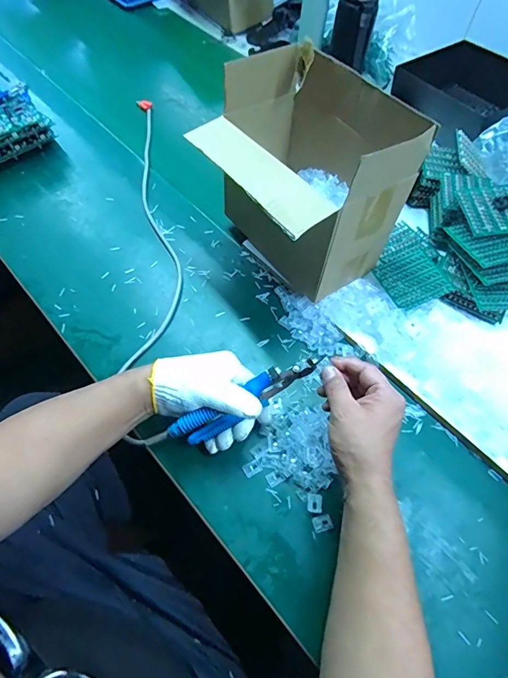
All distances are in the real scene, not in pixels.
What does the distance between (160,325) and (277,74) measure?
1.225ft

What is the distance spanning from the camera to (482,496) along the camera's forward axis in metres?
0.499

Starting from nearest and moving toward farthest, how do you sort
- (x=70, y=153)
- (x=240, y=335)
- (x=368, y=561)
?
(x=368, y=561), (x=240, y=335), (x=70, y=153)

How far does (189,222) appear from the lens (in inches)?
27.89

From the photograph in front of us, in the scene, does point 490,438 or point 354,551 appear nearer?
point 354,551

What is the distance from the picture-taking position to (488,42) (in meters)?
0.954

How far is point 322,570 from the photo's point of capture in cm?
45.6

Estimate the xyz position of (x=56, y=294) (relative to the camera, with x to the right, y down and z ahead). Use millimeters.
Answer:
(-289, -65, 623)

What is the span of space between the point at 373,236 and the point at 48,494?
1.590ft

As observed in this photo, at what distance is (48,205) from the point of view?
0.714 meters

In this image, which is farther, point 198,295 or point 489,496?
point 198,295

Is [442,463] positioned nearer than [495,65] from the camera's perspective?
Yes

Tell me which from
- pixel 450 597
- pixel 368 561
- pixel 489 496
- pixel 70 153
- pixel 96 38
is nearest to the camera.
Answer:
pixel 368 561

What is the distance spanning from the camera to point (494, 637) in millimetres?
428

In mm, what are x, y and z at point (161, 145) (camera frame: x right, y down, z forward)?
(-180, -376, 829)

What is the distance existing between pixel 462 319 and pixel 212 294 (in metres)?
0.362

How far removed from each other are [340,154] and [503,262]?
26.4 centimetres

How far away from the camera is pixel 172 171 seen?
80.4 centimetres

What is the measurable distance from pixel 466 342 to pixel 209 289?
36.5 centimetres

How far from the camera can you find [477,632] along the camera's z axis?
1.413 ft

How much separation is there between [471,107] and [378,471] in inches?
35.28

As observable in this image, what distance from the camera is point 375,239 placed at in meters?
0.566

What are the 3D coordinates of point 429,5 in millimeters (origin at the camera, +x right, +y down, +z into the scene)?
(378, -717, 914)
